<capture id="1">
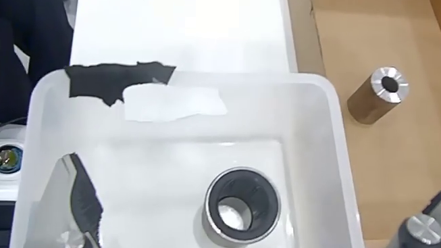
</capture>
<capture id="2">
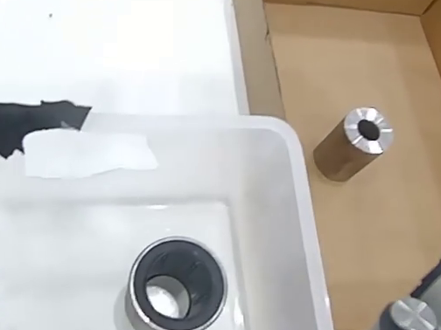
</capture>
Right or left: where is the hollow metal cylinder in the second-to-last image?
Right
